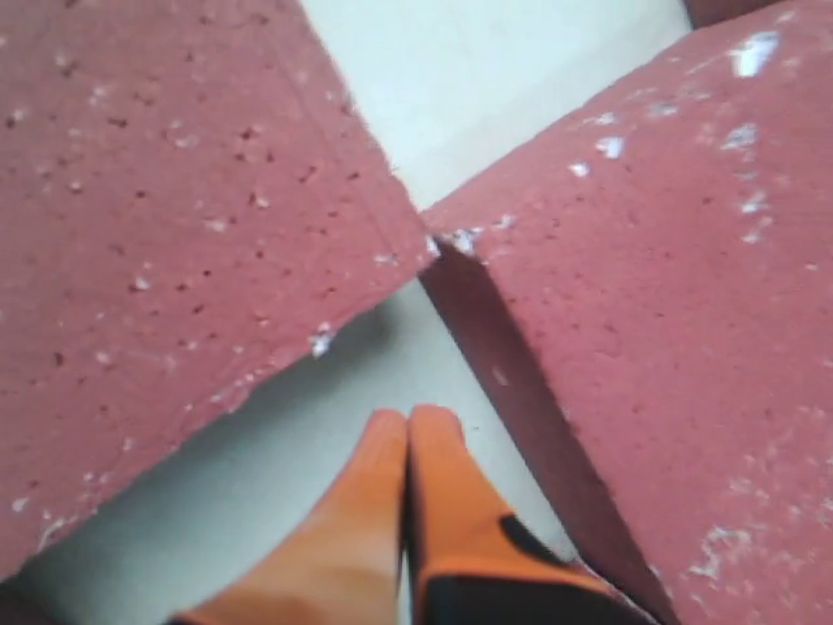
Work out how the tool tip must move in its own frame to touch the brick near (x=648, y=244). Give it in cm. A rough figure will do.
Answer:
Shift 6 cm to the right, 3 cm up and 5 cm forward.
